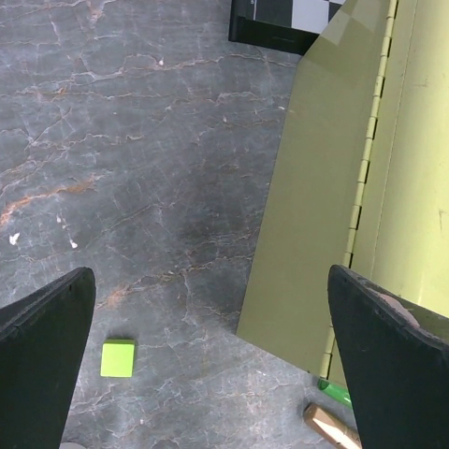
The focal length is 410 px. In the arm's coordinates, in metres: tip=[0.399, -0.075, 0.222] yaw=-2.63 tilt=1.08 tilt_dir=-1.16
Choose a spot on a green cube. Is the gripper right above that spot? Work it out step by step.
Green cube: at (119, 348)
Where the gripper would land: (168, 291)
Offset right in the image ≈ -0.040 m
Offset up in the image ≈ -0.044 m
Image right, in the arm's axes = (cos(yaw), sin(yaw)) = (cos(-2.63), sin(-2.63)) = (-0.872, -0.490)
Image up, in the arm's axes = (-sin(yaw), cos(yaw)) = (0.490, -0.872)
Move = offset right × image right + offset up × image up = -0.040 × (-0.872, -0.490) + (-0.044) × (0.490, -0.872) = (0.013, 0.058) m
Target = tip + move = (0.399, -0.075) + (0.013, 0.058) = (0.412, -0.017) m
Length of the move = √(0.013² + 0.058²) = 0.059 m
Lined up (within 0.02 m)? 0.059 ≥ 0.02, so no
